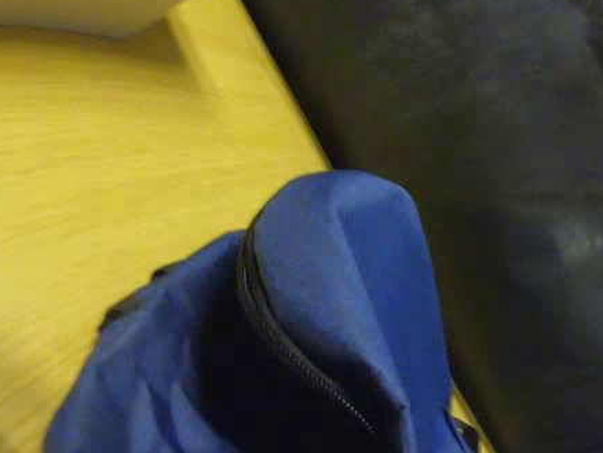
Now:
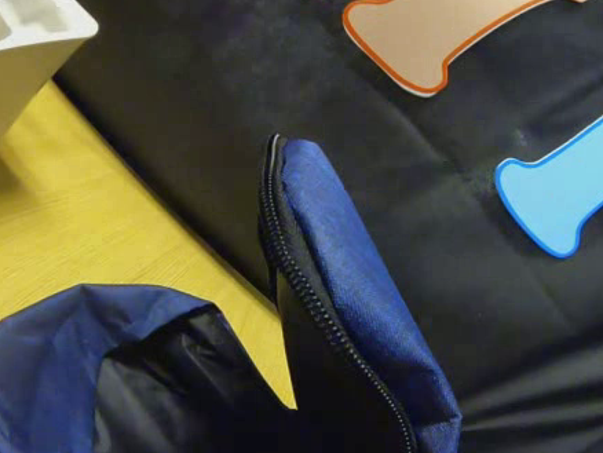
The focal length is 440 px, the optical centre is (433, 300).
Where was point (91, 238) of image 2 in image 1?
[247, 154]
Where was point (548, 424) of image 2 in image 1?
out of view
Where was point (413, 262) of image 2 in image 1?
[594, 302]
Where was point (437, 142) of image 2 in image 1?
out of view
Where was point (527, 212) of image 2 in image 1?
out of view
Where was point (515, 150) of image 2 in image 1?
out of view
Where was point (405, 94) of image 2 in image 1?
out of view
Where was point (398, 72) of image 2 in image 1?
out of view
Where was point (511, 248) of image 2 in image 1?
out of view
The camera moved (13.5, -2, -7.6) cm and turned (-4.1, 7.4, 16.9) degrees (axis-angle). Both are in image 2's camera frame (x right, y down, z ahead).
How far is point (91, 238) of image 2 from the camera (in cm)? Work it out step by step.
Same point in image 1: (247, 154)
Lens distortion: too large to triangulate
Depth by eye ≈ 34.5 cm
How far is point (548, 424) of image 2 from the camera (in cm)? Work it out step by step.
Same point in image 1: out of view, so can't triangulate
Depth by eye ≈ 75.7 cm
